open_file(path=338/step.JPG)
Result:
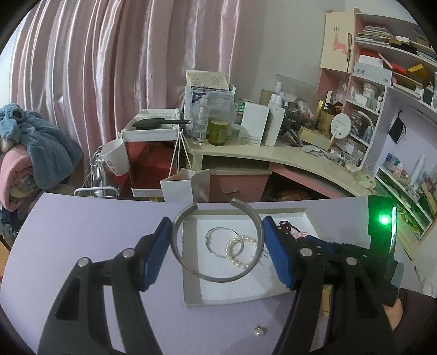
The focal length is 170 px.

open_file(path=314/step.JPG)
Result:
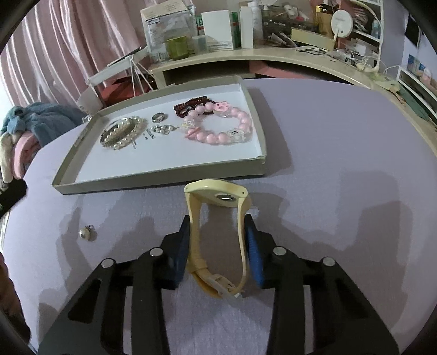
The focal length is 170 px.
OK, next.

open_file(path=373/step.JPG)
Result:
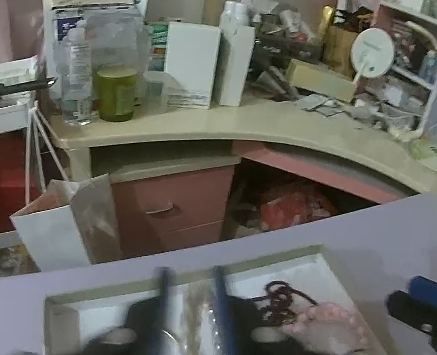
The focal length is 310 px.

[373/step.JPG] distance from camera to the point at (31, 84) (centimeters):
43.8
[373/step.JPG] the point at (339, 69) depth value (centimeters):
98.1
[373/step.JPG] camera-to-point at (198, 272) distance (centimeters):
28.1
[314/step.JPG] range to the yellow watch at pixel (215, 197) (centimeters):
11.9
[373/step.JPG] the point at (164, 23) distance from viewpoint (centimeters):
61.9
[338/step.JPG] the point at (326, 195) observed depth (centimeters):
66.9
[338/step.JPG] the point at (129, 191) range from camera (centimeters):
64.4
